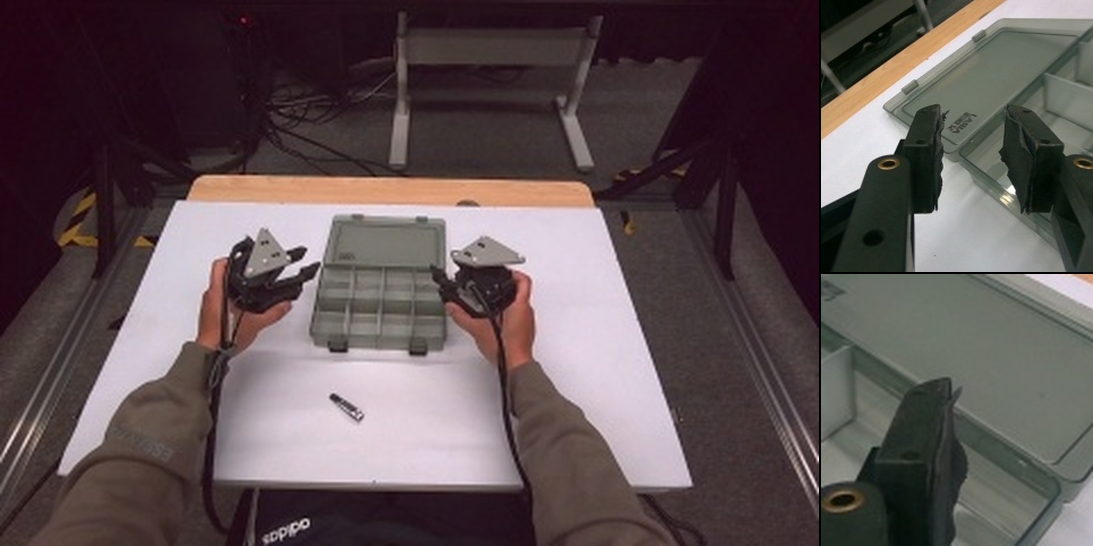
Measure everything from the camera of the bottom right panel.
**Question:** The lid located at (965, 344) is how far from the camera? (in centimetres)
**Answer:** 26.0

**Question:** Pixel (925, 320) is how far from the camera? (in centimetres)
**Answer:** 26.8

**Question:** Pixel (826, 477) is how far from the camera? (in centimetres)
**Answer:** 19.8

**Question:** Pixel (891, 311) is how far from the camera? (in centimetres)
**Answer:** 26.9

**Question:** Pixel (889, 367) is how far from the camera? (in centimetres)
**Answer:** 18.5

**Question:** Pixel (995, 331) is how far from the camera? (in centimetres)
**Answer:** 27.1

